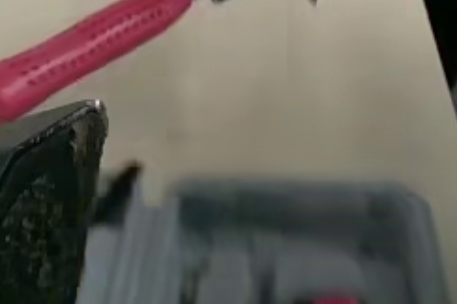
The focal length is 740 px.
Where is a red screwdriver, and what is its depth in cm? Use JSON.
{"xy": [6, 89], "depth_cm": 24.5}
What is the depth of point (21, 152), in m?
0.07
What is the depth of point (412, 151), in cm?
37.9
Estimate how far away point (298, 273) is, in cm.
29.4
